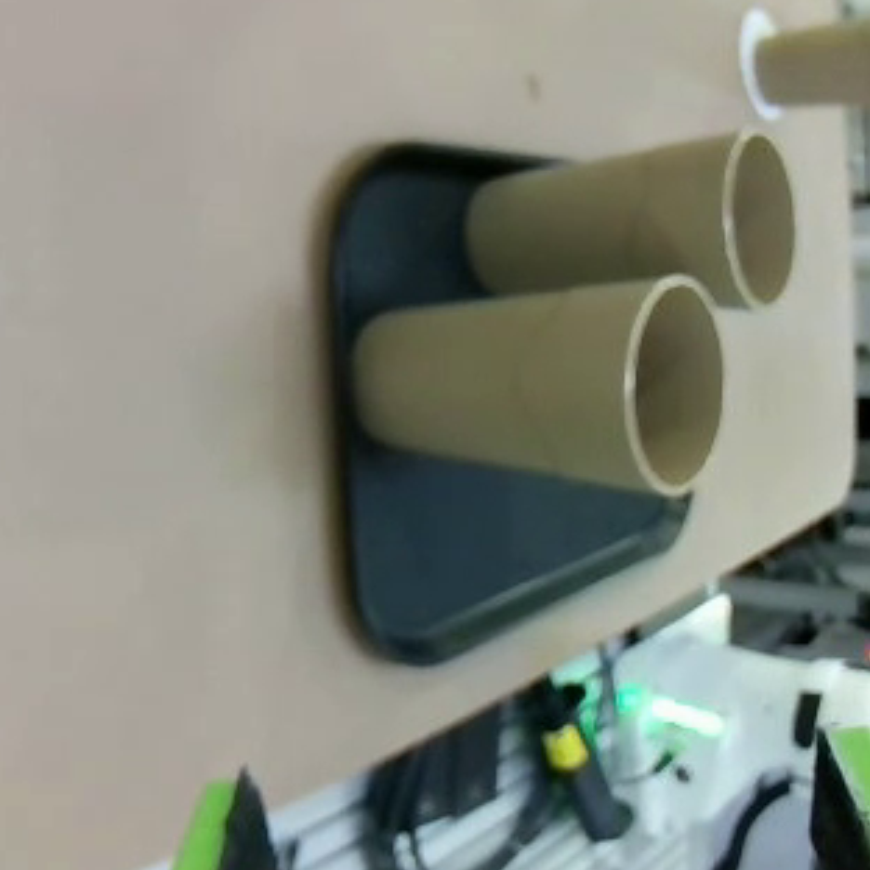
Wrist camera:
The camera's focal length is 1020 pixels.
[INFO] the cup at (575,383) len: 16.2 cm.
[INFO] the cup at (575,383) span across: 7.2 cm.
[INFO] the cup at (575,383) depth value: 37.9 cm.
